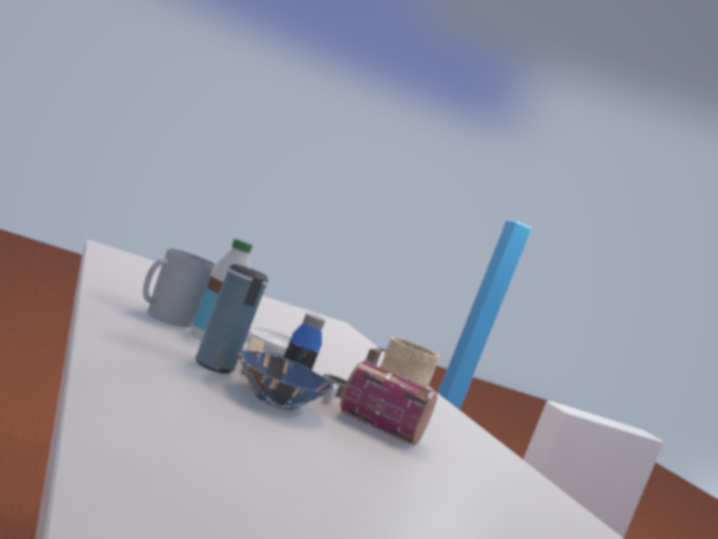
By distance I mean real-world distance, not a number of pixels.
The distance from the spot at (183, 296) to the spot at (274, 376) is 0.225 meters.
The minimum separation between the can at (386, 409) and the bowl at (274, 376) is 0.021 meters.
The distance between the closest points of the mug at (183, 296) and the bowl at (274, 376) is 0.192 meters.
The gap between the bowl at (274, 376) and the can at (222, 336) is 0.012 meters.
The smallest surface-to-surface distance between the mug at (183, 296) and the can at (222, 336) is 0.135 meters.
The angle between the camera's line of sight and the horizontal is 3°.
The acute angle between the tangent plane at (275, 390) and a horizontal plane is 48°.
